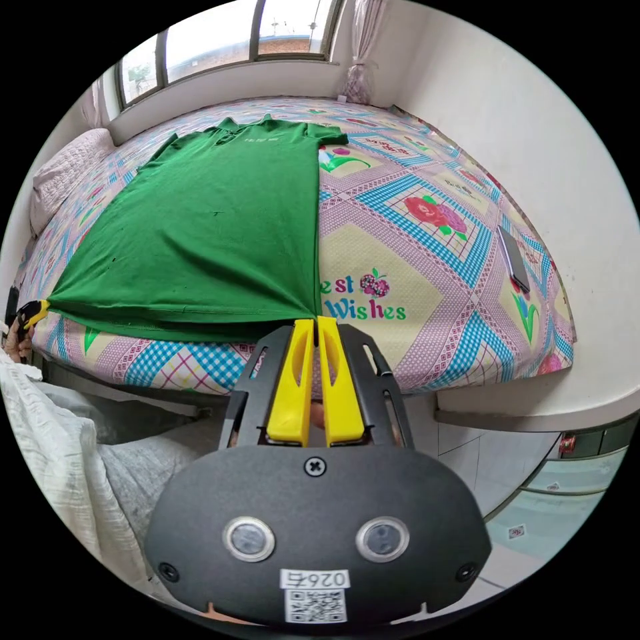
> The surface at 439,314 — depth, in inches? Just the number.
9.2
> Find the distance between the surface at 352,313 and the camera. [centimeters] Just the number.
22.0
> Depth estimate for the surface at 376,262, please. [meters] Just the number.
0.237
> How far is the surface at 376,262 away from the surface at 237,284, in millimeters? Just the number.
177
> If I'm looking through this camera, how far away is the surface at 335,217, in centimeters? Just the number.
25.6
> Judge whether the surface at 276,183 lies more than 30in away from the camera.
no
